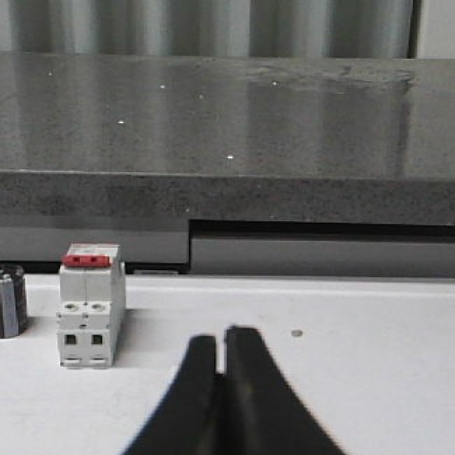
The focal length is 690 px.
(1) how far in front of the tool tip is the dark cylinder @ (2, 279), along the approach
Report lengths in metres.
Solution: 0.33 metres.
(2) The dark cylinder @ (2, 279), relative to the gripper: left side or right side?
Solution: Left.
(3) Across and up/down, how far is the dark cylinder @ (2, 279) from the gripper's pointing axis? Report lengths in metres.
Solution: Left by 0.16 metres, down by 0.15 metres.
